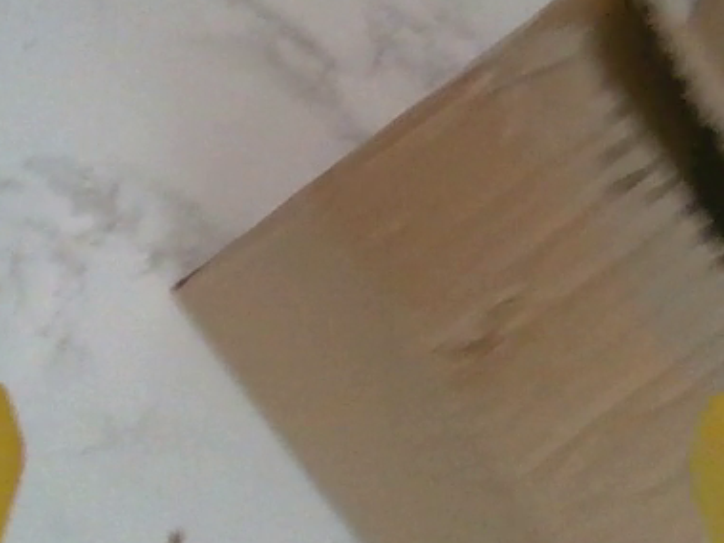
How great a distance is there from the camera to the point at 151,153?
31.1 centimetres

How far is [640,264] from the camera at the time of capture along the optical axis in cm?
16.7

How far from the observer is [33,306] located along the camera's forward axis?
283 millimetres

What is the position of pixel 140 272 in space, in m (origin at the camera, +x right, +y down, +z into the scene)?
(-0.090, 0.000, 0.302)

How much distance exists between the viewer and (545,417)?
175mm

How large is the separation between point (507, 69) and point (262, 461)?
20.7 centimetres

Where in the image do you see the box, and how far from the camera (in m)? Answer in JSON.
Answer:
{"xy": [541, 371], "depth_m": 0.172}

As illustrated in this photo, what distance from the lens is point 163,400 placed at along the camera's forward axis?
298mm

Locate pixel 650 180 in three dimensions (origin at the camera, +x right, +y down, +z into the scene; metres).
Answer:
(0.063, -0.020, 0.164)

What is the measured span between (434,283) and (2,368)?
0.185 metres

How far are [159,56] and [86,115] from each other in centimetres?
4.3

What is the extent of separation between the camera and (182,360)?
0.304 m

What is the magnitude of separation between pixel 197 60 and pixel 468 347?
215 mm

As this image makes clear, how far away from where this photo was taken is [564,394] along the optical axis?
0.174 meters

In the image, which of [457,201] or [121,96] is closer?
[457,201]

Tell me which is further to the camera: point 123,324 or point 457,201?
point 123,324

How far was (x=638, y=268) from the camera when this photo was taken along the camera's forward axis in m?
0.168

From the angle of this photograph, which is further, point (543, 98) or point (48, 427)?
point (48, 427)
